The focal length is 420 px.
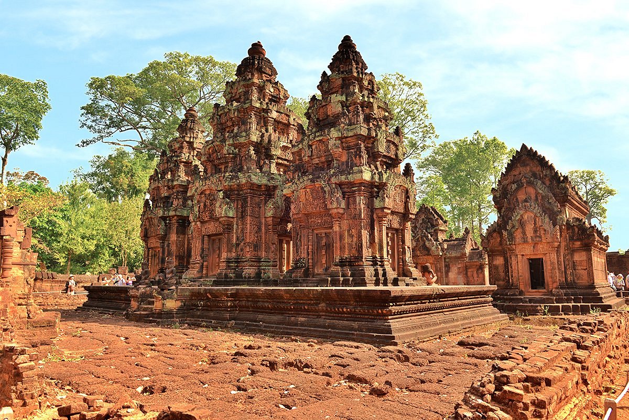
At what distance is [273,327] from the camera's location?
924 cm

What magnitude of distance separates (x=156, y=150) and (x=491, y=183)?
27.0 meters

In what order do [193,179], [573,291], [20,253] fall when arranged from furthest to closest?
[193,179] → [573,291] → [20,253]

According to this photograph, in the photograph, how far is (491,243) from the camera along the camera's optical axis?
51.2 ft

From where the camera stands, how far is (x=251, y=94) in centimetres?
1495

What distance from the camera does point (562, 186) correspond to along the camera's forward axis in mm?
14555

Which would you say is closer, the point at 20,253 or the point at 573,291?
the point at 20,253

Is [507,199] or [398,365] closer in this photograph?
[398,365]

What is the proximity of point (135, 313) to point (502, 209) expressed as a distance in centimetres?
1312

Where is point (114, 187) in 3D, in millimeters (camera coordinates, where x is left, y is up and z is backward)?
(17146, 1905, -36188)

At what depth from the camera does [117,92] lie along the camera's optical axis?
31.5 meters

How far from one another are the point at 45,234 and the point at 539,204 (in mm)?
28553

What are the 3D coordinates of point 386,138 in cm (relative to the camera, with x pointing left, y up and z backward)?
(-207, 205, -1224)

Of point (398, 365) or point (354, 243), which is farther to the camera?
point (354, 243)

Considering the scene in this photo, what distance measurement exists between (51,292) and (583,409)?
25.8 metres

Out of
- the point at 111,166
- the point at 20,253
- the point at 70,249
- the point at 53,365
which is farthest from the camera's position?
the point at 111,166

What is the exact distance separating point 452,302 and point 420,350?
3.07 metres

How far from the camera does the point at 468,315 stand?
9.89 m

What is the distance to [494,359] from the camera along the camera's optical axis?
6.00m

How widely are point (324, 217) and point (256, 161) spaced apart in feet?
13.4

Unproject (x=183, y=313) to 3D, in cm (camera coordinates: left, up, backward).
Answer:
(372, -293, -1198)

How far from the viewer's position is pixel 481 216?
115ft

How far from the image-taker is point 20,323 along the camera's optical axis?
8727 mm
